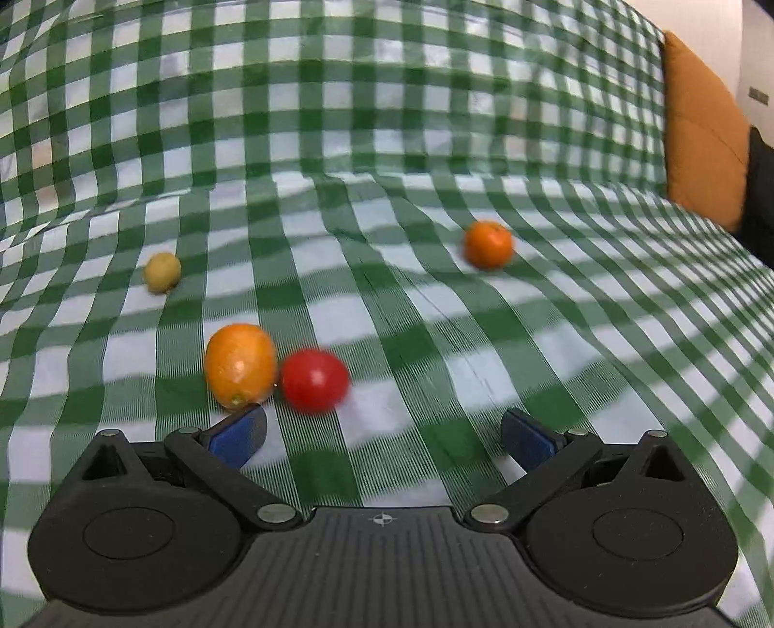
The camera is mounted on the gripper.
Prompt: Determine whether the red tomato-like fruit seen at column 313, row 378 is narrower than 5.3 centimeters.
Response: Yes.

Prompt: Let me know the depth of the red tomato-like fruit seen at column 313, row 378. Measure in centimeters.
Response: 14.7

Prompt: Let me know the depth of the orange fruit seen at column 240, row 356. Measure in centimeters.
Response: 14.1

